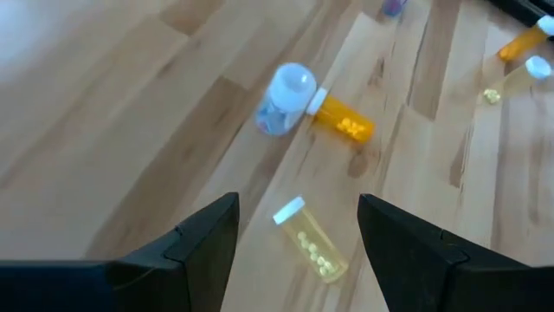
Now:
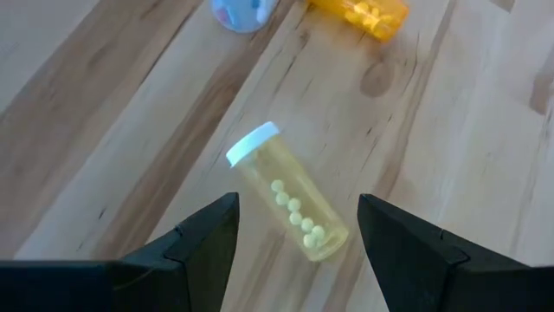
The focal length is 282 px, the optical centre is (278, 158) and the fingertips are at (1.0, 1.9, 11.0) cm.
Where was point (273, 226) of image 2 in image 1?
[300, 262]
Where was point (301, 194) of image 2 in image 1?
[317, 241]
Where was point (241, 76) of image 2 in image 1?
[276, 164]
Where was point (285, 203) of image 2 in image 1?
[307, 247]
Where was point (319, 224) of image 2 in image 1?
[328, 261]
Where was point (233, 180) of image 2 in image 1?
[277, 233]
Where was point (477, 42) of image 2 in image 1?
[416, 141]
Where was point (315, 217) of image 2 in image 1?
[325, 256]
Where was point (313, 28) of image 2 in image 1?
[317, 132]
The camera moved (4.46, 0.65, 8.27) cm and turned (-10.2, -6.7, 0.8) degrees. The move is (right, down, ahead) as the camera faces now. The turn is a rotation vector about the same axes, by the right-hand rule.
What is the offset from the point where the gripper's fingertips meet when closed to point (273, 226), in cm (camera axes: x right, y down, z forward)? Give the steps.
In image 1: (300, 262)
Lens distortion: small
Corrected for the turn = (300, 262) rotated by (10.2, 6.7, -0.8) degrees = (333, 209)
Shift in x = 333 − 273 = 60 px
Pixels from centre = 333 − 278 = 55 px
Depth = (focal length × move right − pixels from centre × move ahead) ÷ shift = (282 × 4.46 − 55 × 8.27) ÷ 60 = (1257.72 − 454.85) ÷ 60 = 802.87 ÷ 60 = 13.4 cm
Right of the camera = (x − centre x) × depth ÷ focal length = (273 − 278) × 13.4 ÷ 282 = -0.2 cm
Down from the camera = (y − centre y) × depth ÷ focal length = (226 − 158) × 13.4 ÷ 282 = 3.2 cm
Offset = (right, down, depth) − fingertips = (-0.2, 3.2, 13.4) − (1.0, 1.9, 11.0) = (-1.2, 1.3, 2.4) cm
Would the fingertips close on that exact spot? no
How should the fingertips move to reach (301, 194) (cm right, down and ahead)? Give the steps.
In image 1: (317, 241)
Lens distortion: small
Corrected for the turn = (317, 241) rotated by (10.2, 6.7, -0.8) degrees = (350, 189)
Shift in x = 350 − 301 = 49 px
Pixels from centre = 350 − 278 = 72 px
Depth = (focal length × move right − pixels from centre × move ahead) ÷ shift = (282 × 4.46 − 72 × 8.27) ÷ 49 = (1257.72 − 595.44) ÷ 49 = 662.28 ÷ 49 = 13.5 cm
Right of the camera = (x − centre x) × depth ÷ focal length = (301 − 278) × 13.5 ÷ 282 = 1.1 cm
Down from the camera = (y − centre y) × depth ÷ focal length = (194 − 158) × 13.5 ÷ 282 = 1.7 cm
Offset = (right, down, depth) − fingertips = (1.1, 1.7, 13.5) − (1.0, 1.9, 11.0) = (0.1, -0.2, 2.5) cm
Would the fingertips close on that exact spot? no
